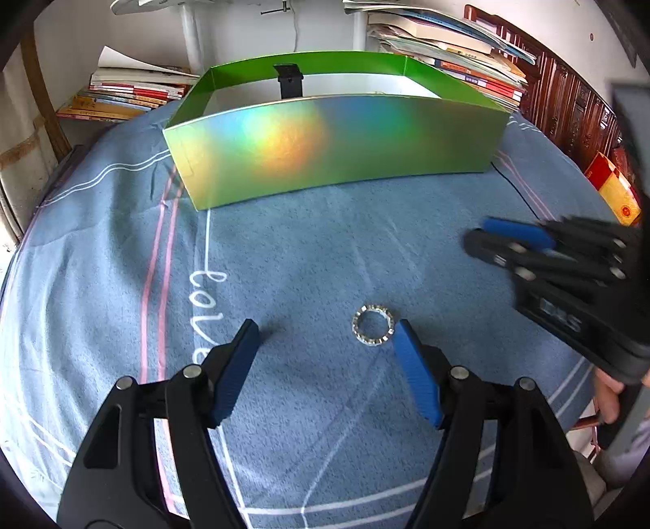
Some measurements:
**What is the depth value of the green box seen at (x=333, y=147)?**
15.8 cm

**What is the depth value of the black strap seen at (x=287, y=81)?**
16.6 cm

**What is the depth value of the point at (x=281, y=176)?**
16.9 cm

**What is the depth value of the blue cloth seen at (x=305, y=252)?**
15.5 cm

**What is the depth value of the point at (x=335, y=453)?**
9.0 cm

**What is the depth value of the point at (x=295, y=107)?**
12.7 cm

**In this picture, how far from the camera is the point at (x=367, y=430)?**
9.7 cm

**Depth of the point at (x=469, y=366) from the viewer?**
11.1 cm

